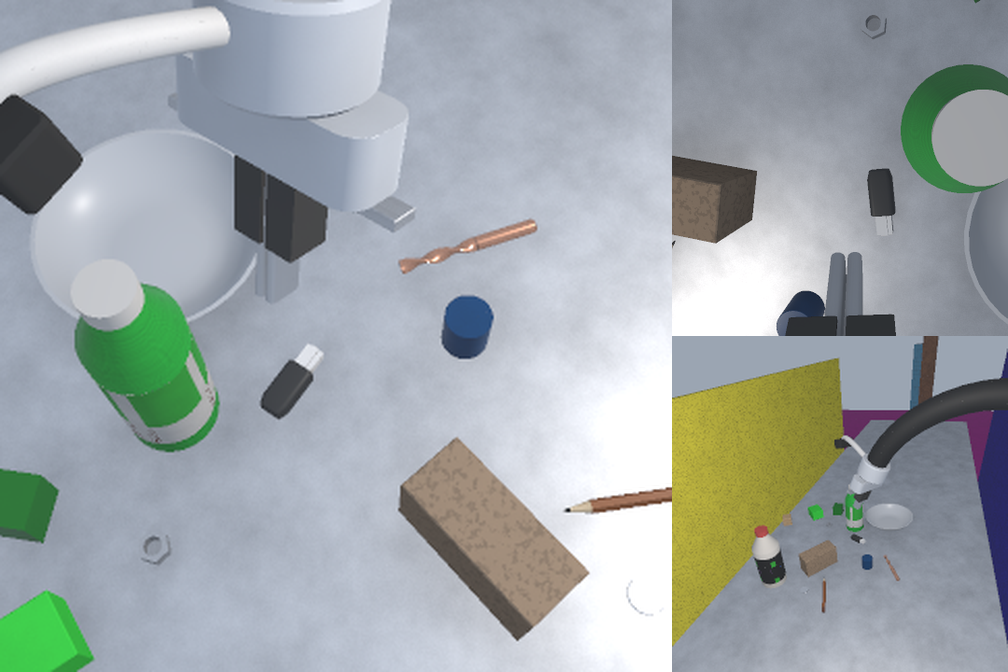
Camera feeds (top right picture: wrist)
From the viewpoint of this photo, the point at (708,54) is 29cm away.
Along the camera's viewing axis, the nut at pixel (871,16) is 25cm out.
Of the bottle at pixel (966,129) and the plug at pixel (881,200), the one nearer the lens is the bottle.
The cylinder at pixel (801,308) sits 28cm from the camera.
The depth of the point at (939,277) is 28cm.
